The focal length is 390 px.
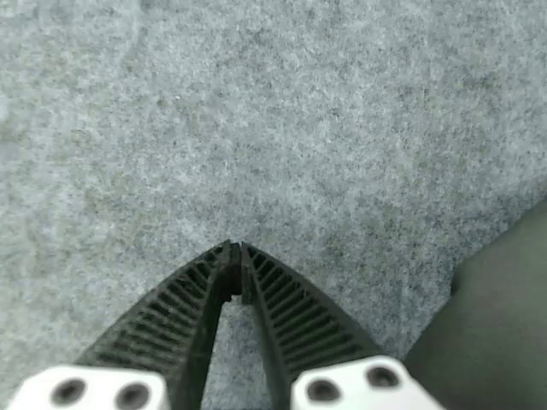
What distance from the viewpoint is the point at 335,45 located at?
0.14 m

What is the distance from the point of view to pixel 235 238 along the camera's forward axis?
0.14 meters

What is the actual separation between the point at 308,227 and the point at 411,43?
7.8 cm

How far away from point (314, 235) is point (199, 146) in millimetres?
52

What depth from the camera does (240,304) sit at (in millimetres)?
136

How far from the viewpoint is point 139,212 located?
0.14 meters

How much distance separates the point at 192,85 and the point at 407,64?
0.08 metres

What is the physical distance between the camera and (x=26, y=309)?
130 mm

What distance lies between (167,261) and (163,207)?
0.02m

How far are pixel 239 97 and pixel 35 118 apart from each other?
0.07 m

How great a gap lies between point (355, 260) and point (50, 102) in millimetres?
121

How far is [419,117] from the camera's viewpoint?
14.4cm

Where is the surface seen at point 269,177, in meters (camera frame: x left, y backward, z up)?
(0.000, -0.139, 0.008)

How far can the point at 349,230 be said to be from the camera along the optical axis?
0.459 ft

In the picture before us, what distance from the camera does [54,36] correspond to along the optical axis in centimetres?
13.6

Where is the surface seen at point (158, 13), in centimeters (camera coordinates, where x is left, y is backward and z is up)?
(3.9, -13.9, 6.7)

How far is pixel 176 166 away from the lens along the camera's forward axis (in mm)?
137

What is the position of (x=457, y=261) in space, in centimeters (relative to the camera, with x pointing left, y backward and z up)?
(-6.9, -14.3, -2.2)
